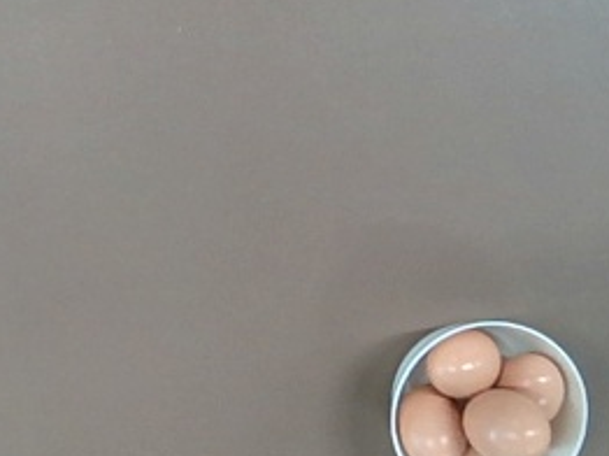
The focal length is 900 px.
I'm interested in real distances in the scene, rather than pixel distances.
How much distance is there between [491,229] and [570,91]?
0.098m

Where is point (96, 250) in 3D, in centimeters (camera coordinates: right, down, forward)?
(-13.3, 1.4, 56.1)

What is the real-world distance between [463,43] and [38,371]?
340 millimetres

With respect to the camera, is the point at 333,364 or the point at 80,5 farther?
the point at 333,364

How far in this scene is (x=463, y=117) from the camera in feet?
1.915

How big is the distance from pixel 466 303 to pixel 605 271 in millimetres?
91

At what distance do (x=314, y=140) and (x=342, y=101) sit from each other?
0.030m

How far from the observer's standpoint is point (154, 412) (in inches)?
22.87

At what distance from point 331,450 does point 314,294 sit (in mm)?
105

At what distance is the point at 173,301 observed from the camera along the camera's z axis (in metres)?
0.573

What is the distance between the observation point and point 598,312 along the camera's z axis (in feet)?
2.011

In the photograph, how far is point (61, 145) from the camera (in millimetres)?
549

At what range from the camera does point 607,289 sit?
612mm

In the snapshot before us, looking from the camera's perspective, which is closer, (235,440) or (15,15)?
(15,15)

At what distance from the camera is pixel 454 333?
56.2cm

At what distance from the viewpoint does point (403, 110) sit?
578 mm

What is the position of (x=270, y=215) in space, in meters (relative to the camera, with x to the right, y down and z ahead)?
(-0.023, -0.008, 0.574)

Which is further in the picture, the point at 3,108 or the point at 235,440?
the point at 235,440

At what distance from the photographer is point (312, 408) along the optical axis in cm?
59.5

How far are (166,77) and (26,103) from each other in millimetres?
89

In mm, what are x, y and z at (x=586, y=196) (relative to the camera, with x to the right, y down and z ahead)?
(175, -20, 601)
